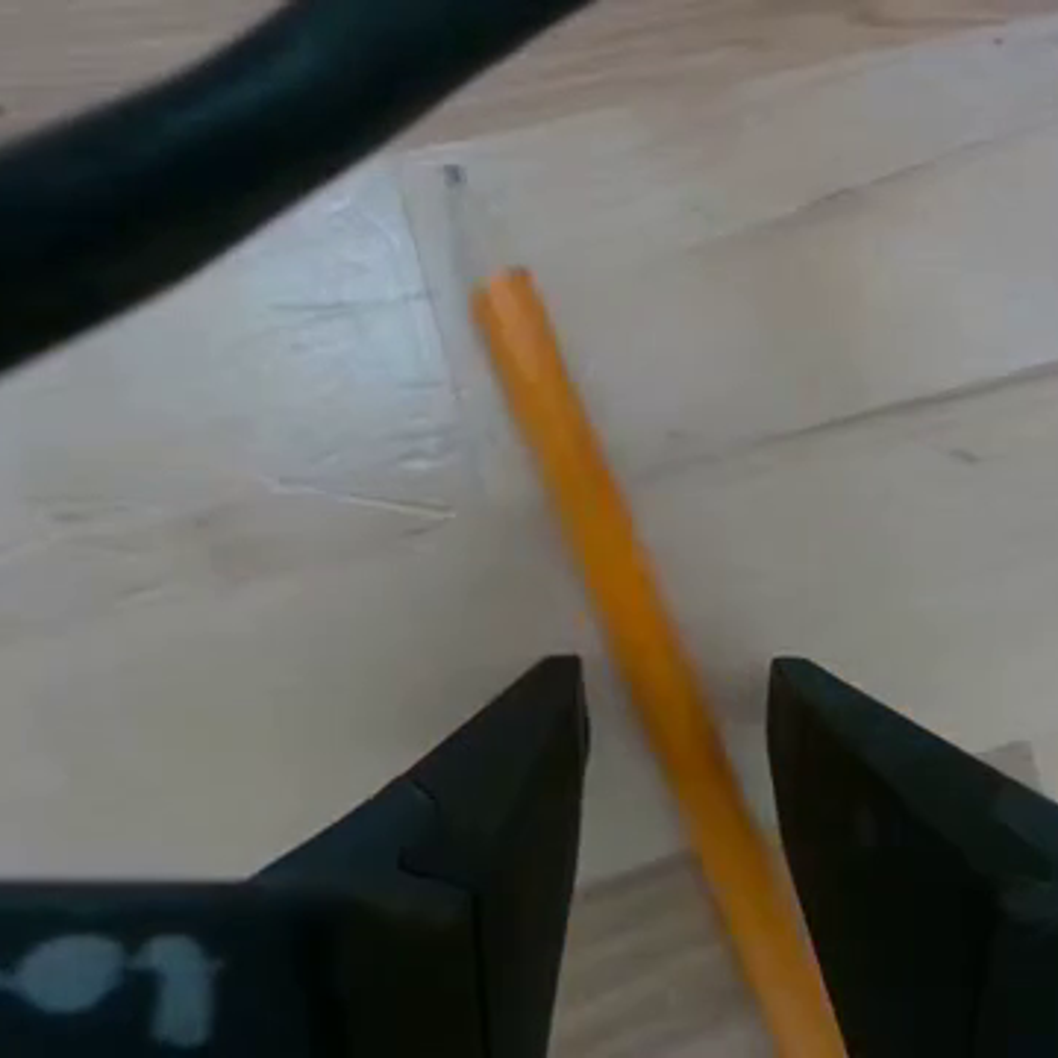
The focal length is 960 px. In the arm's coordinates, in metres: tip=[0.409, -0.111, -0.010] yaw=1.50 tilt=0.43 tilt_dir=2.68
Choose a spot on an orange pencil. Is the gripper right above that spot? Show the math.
Orange pencil: at (615, 630)
Spot straight below the gripper: (679, 705)
Gap right in the picture ~ -0.009 m
Gap up in the picture ~ 0.008 m
Picture right, in the arm's axes = (cos(yaw), sin(yaw)) = (cos(1.50), sin(1.50)) = (0.071, 0.997)
Picture up, in the arm's axes = (-sin(yaw), cos(yaw)) = (-0.997, 0.071)
Move = gap right * picture right + gap up * picture up = -0.009 * (0.071, 0.997) + 0.008 * (-0.997, 0.071) = (-0.009, -0.008) m
Goal = tip + move = (0.409, -0.111) + (-0.009, -0.008) = (0.400, -0.119) m
Length of the move = sqrt((-0.009)**2 + (-0.008)**2) = 0.012 m
Lined up (within 0.02 m)? 0.012 < 0.02, so yes
